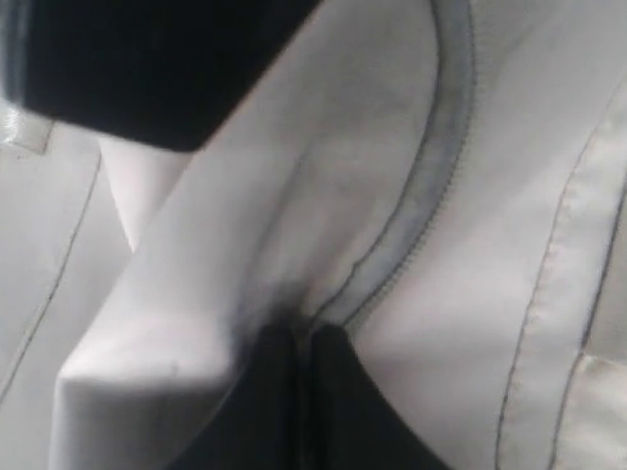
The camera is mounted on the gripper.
Operator: Tell me how far into the scene the spot at pixel (35, 378) sits, measured from the camera. [cm]
Robot: 22.2
Operator: How far off is the spot at pixel (355, 420) from the spot at pixel (57, 170), in cm?
Robot: 20.3
Operator: Depth of the spot at pixel (355, 420) from the viewer, in cm?
Robot: 8.6
Operator: Looking at this photo, is the spot at pixel (296, 405) or the spot at pixel (49, 205) farther from where the picture was taken?
Robot: spot at pixel (49, 205)
Operator: What is the true 3D distance from the spot at pixel (296, 405) to the spot at pixel (35, 378), in cm?
Robot: 15.0
